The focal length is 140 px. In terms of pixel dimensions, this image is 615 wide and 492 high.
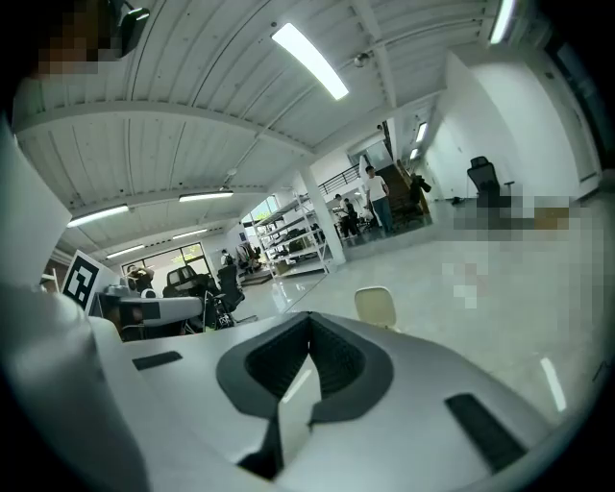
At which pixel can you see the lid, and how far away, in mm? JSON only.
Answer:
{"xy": [376, 306], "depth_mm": 611}

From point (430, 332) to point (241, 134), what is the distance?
10.705ft

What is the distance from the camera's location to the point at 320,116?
83.44 inches

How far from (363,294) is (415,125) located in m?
5.036

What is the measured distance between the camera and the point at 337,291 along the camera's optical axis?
6.857 ft

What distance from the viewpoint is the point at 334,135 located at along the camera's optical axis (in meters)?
2.728

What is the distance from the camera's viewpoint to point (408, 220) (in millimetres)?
3350

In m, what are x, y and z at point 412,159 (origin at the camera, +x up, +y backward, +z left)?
(3.231, -4.411, -3.940)

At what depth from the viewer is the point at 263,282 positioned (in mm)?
4733

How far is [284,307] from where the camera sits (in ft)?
7.285

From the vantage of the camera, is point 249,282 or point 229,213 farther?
point 249,282

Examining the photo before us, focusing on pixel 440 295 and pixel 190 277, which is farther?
pixel 190 277

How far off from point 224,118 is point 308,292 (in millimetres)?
2940

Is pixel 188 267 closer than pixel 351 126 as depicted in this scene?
Yes

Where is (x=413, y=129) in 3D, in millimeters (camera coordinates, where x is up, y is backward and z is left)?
(3368, -3063, -3063)

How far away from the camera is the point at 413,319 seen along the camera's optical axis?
3.122ft

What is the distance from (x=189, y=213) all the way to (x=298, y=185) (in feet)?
14.620

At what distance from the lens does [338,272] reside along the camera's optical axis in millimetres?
2942
